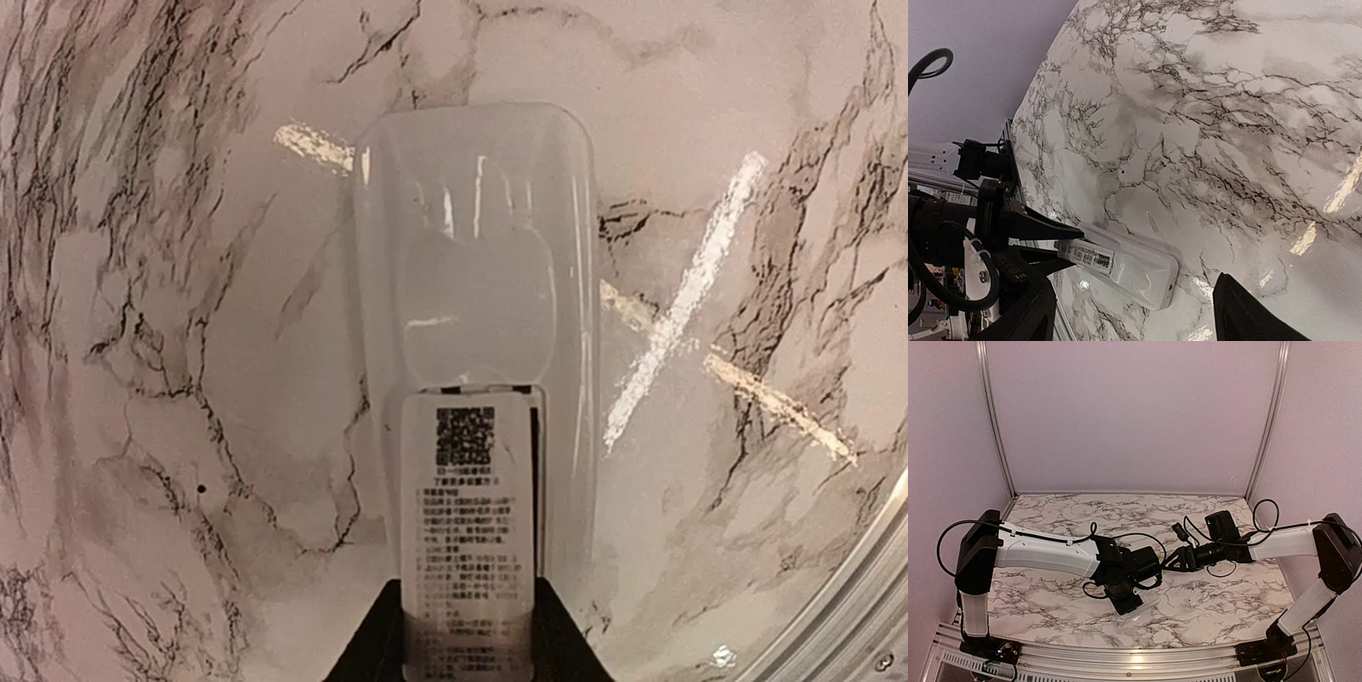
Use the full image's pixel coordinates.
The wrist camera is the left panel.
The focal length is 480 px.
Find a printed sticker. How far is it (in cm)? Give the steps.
Location: (472, 540)
Edge pixels: (400, 535), (535, 535)
Size in pixels = 535 − 400 = 135 px
Actual size ≈ 2.4 cm
Distance = focal length × actual size / size in pixels = 480 × 2.4 / 135 = 8.5 cm
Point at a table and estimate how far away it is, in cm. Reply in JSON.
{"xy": [171, 356], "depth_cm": 11.8}
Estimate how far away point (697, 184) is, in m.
0.097
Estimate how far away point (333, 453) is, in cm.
12.0
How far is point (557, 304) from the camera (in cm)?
8.9
